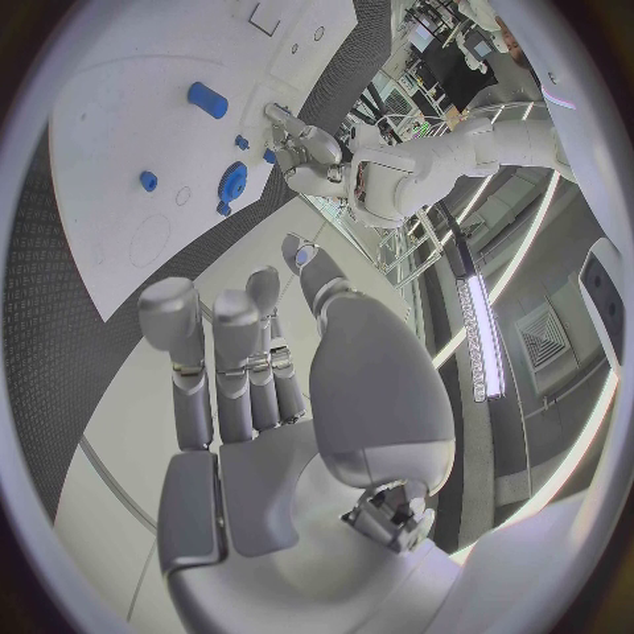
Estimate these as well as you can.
- the spot at x=239, y=157 camera distance: 0.235 m.
- the spot at x=213, y=172 camera distance: 0.204 m.
- the spot at x=432, y=326 camera distance: 2.389 m.
- the spot at x=234, y=163 camera distance: 0.233 m.
- the spot at x=449, y=326 camera distance: 2.222 m.
- the spot at x=222, y=178 camera distance: 0.232 m.
- spatial distance the spot at x=222, y=178 to the spot at x=449, y=326: 3.018 m.
- lens-to-spot at x=460, y=391 distance: 1.747 m.
